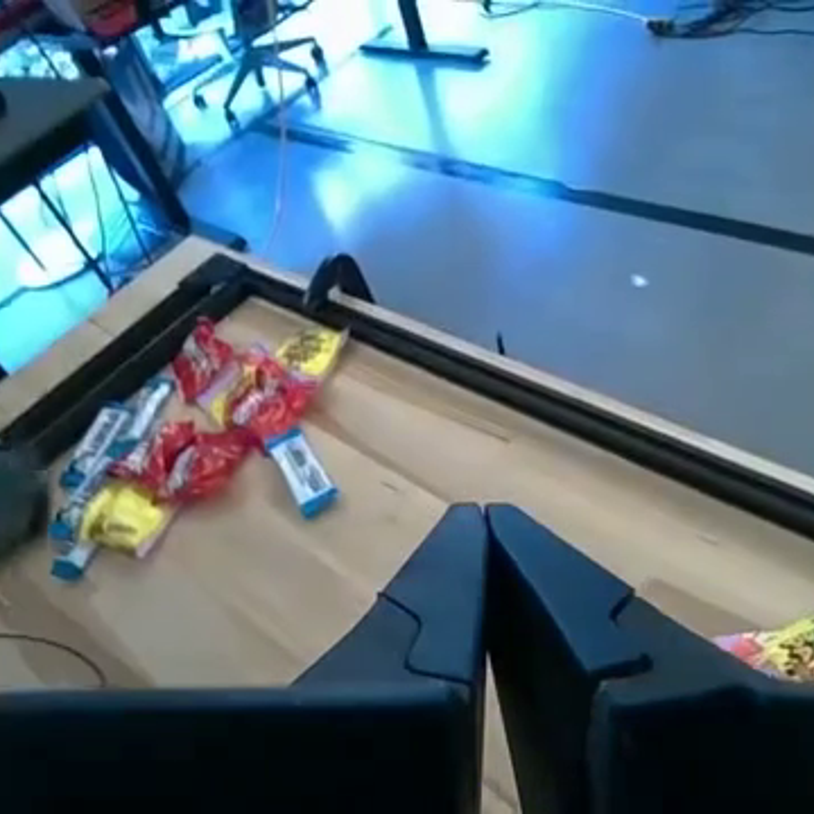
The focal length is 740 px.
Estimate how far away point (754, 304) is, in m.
1.799
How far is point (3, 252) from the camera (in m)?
2.950
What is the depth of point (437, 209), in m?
2.518
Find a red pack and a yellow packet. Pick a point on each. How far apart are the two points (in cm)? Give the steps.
Red pack: at (200, 362), depth ~ 71.6 cm
Yellow packet: at (125, 521), depth ~ 58.9 cm
Difference in the image plane ~ 13.7 cm
Depth difference = 71.6 - 58.9 = 12.7 cm
Straight-line distance = sqrt(difference in the image plane**2 + depth difference**2) = sqrt(13.7**2 + 12.7**2) = 18.7 cm
